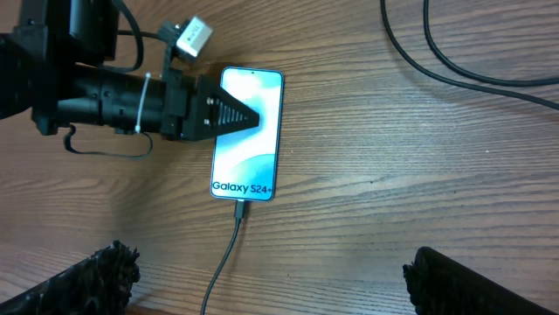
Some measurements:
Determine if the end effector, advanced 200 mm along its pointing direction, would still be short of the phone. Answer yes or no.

Yes.

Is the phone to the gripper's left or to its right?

Left.

